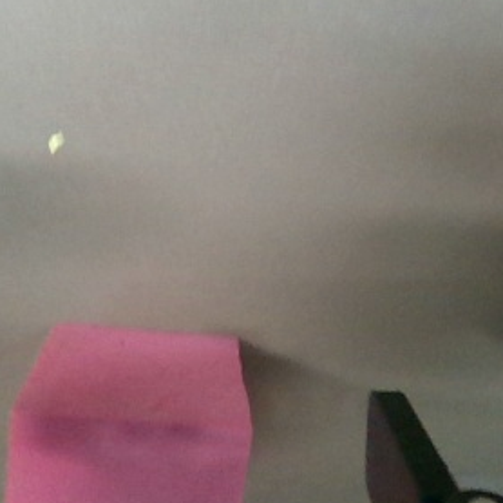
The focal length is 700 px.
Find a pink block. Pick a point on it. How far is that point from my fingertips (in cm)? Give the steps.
Where the fingertips would meet: pixel (162, 426), depth: about 16.4 cm
Pink block: pixel (131, 442), depth: about 16.9 cm
Ahead = object depth - fingertip depth = 16.9 - 16.4 = 0.5 cm
Right of the fingertips: about -0.8 cm
Down from the fingertips: about 0.6 cm
Distance = sqrt(ahead^2 + right^2 + down^2) = sqrt(0.5^2 + (-0.8)^2 + 0.6^2) = 1.1 cm
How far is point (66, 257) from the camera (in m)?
0.22
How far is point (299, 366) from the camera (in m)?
0.23
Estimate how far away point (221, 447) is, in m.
0.17
